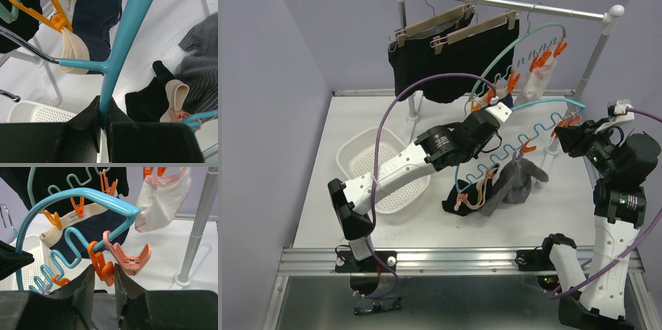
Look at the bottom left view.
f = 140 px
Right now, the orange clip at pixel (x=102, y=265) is 0.011 m from the gripper tips.
